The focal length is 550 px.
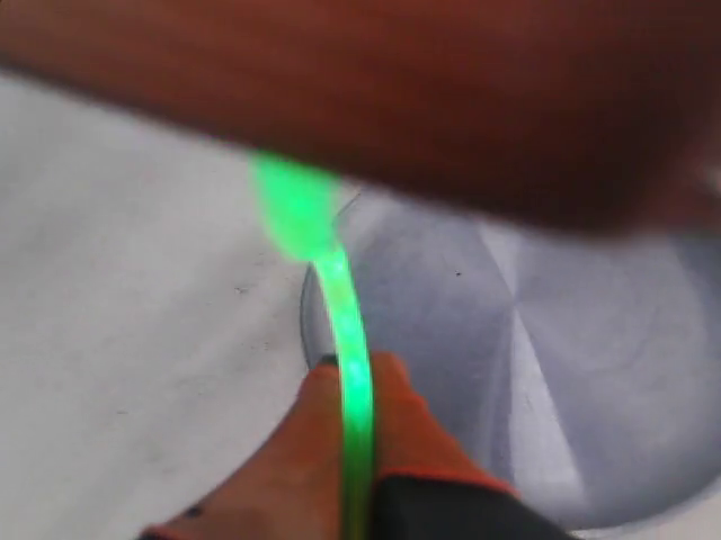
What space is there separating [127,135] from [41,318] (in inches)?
8.39

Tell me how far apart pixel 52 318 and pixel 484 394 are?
0.30 m

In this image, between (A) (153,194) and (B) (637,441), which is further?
(A) (153,194)

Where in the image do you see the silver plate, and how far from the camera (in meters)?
(608, 384), 0.305 meters

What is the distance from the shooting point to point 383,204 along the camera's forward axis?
411 mm

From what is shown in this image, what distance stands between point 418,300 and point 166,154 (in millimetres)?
290

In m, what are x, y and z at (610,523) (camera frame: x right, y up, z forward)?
(0.113, -0.125, 0.254)

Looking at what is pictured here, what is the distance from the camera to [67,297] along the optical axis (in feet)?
1.36

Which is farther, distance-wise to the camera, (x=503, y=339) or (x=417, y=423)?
(x=503, y=339)

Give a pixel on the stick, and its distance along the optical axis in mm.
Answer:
(355, 394), 93 mm

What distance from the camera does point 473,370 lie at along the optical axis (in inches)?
12.70

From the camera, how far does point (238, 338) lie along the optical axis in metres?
0.36

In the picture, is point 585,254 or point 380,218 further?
point 380,218

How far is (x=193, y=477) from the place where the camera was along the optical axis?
308 millimetres

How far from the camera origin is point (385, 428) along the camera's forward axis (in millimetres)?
86

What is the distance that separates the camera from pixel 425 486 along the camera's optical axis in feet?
0.23

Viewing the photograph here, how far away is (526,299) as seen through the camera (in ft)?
1.15

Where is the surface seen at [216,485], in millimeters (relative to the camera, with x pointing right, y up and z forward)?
(-77, -128, 302)

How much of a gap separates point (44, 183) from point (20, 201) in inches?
1.01
